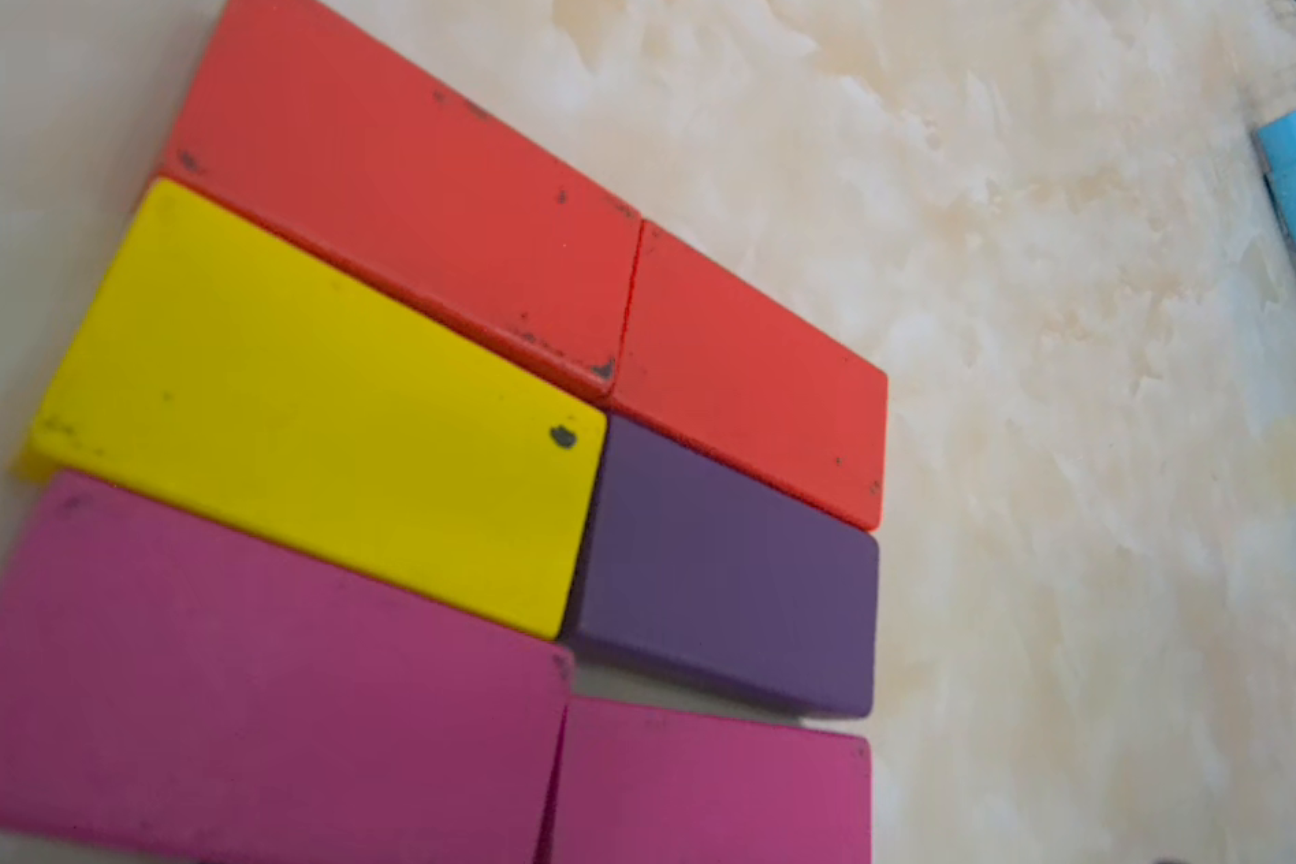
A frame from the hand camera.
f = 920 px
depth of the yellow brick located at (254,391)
9.7 cm
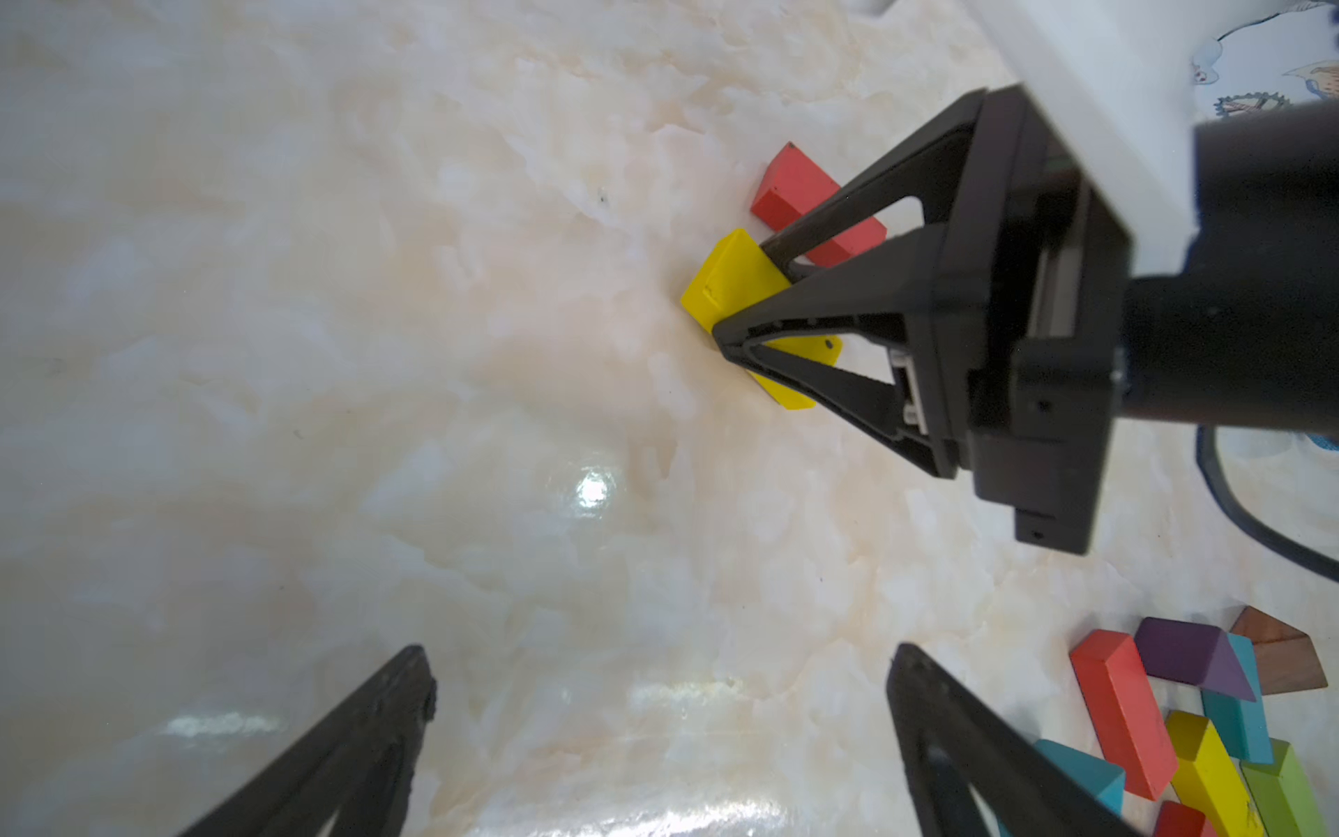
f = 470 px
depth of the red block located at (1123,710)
21.1 cm
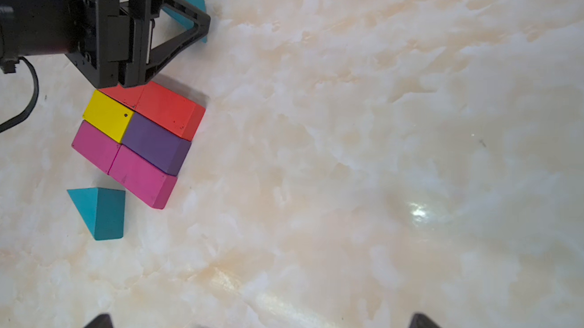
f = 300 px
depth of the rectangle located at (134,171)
25.7 cm
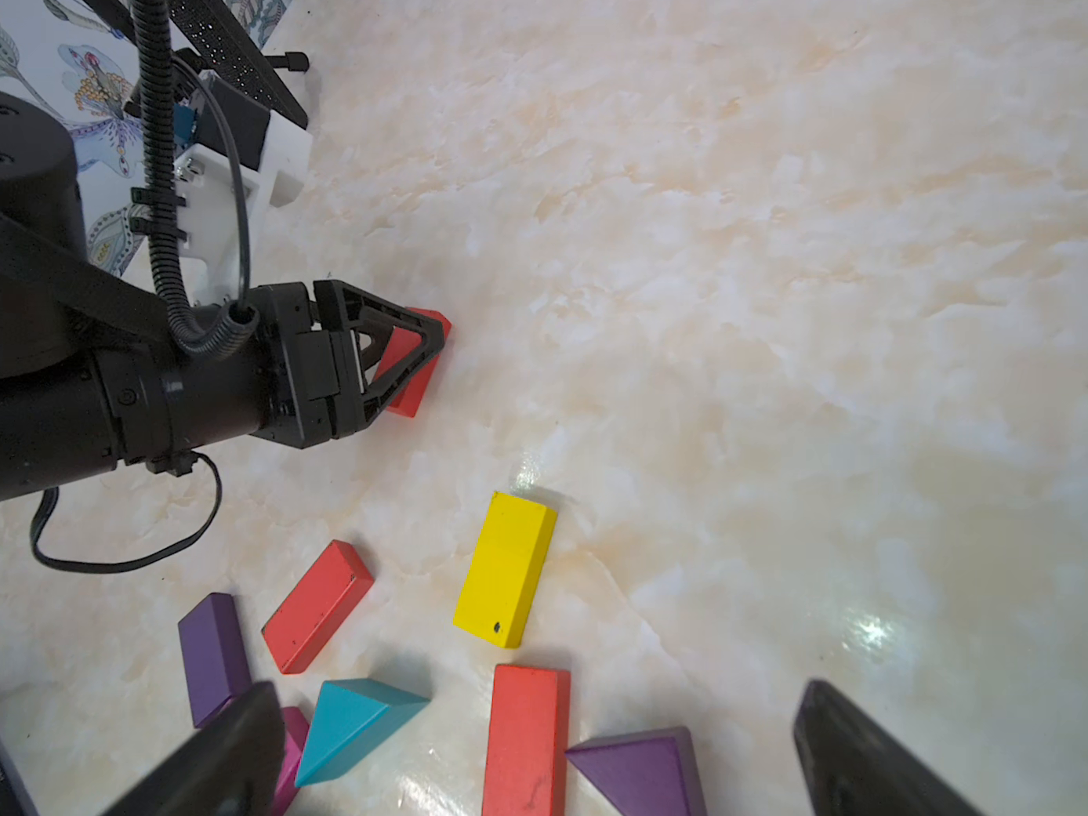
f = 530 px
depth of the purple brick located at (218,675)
28.9 cm
